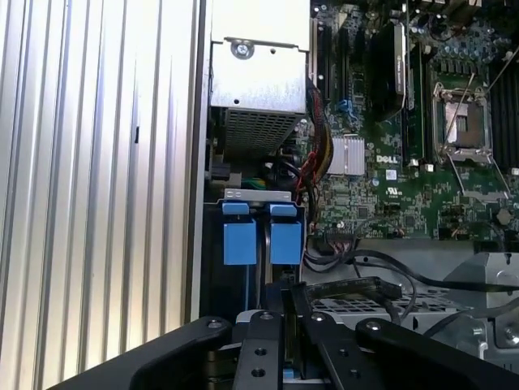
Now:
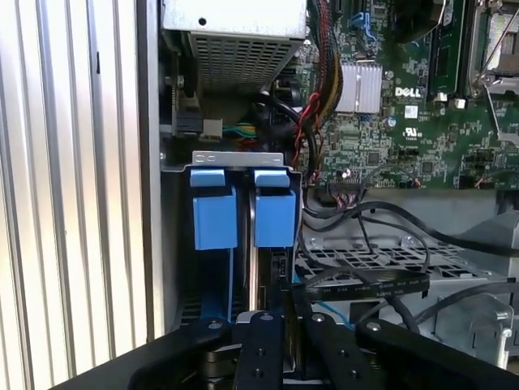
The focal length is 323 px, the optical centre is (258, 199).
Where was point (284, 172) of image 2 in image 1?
[292, 205]
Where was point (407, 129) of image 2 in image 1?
[389, 188]
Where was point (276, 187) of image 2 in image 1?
[286, 216]
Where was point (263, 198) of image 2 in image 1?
[277, 225]
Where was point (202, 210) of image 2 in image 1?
[230, 233]
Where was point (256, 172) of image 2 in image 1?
[271, 205]
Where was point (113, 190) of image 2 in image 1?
[139, 238]
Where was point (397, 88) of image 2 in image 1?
[378, 156]
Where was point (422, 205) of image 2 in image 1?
[407, 255]
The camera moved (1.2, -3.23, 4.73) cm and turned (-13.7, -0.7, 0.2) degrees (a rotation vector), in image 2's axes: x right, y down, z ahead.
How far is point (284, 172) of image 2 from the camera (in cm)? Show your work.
In image 1: (292, 205)
Lens distortion: small
With the camera's turn undone = (292, 205) rotated by (13.7, 0.7, -0.2) degrees = (297, 126)
Shift in y = 126 - 172 = -46 px
Pixels from centre = 126 - 199 = -73 px
Depth = (focal length × move down - pixels from centre × move ahead) / shift = (323 × (-3.23) - (-73) × 4.73) / (-46) = (-1043.29 - (-345.29)) / (-46) = -698 / (-46) = 15.2 cm
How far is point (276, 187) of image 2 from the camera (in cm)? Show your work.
In image 1: (286, 216)
Lens distortion: small
With the camera's turn undone = (286, 216) rotated by (13.7, 0.7, -0.2) degrees = (290, 138)
Shift in y = 138 - 187 = -49 px
Pixels from centre = 138 - 199 = -61 px
Depth = (focal length × move down - pixels from centre × move ahead) / shift = (323 × (-3.23) - (-61) × 4.73) / (-49) = (-1043.29 - (-288.53)) / (-49) = -754.76 / (-49) = 15.4 cm
